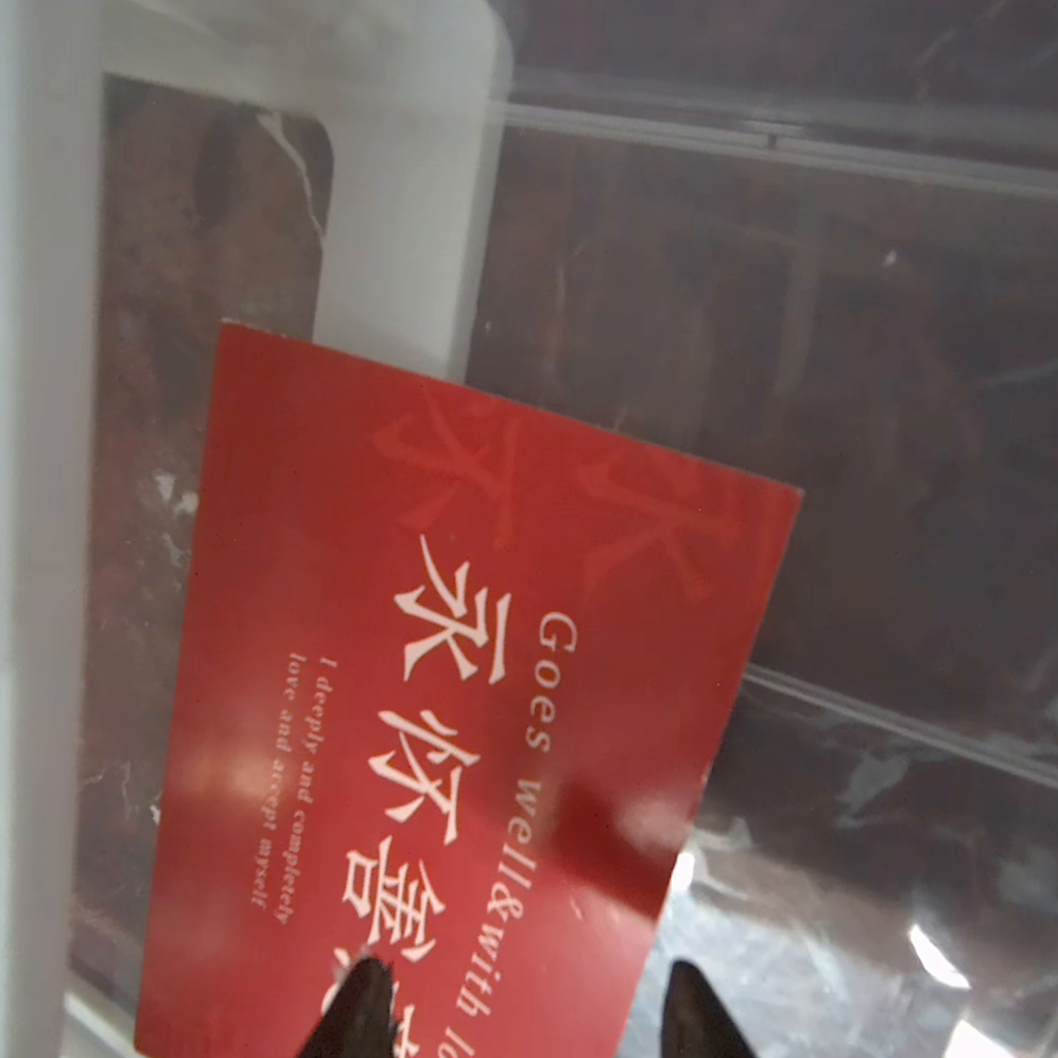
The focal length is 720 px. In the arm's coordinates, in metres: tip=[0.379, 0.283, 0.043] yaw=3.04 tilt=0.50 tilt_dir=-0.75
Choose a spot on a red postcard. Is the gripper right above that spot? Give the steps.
Red postcard: pixel (460, 735)
Where the gripper would land: (572, 907)
Gap right in the image ~ -0.020 m
Gap up in the image ~ 0.024 m
Image right, in the arm's axes = (cos(yaw), sin(yaw)) = (cos(3.04), sin(3.04)) = (-0.995, 0.101)
Image up, in the arm's axes = (-sin(yaw), cos(yaw)) = (-0.101, -0.995)
Move = gap right * image right + gap up * image up = -0.020 * (-0.995, 0.101) + 0.024 * (-0.101, -0.995) = (0.017, -0.026) m
Goal = tip + move = (0.379, 0.283) + (0.017, -0.026) = (0.396, 0.257) m
Distance to move = sqrt(0.017**2 + (-0.026)**2) = 0.031 m
Lined up (within 0.02 m)? 0.031 >= 0.02, so no
